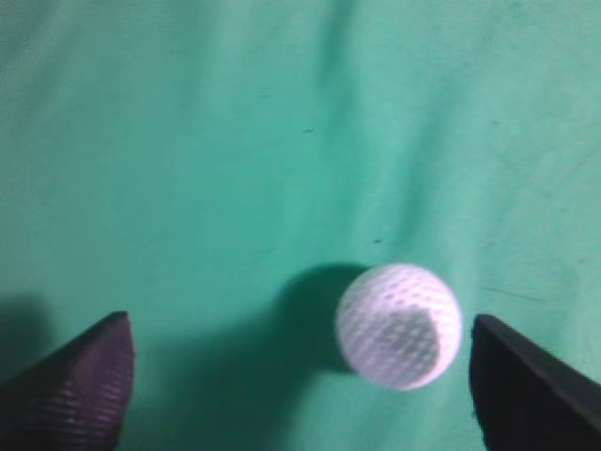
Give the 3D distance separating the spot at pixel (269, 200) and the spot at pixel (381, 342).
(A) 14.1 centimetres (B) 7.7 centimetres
(B) 7.7 centimetres
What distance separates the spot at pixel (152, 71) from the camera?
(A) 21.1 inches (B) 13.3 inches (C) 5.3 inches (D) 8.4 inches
(D) 8.4 inches
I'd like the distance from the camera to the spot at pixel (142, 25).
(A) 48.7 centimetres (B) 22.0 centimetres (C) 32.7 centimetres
(B) 22.0 centimetres
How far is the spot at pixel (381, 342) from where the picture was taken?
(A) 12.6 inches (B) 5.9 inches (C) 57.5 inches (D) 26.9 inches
(B) 5.9 inches
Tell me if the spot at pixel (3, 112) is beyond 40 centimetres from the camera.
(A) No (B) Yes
(A) No
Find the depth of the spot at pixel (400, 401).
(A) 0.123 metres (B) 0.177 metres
(B) 0.177 metres
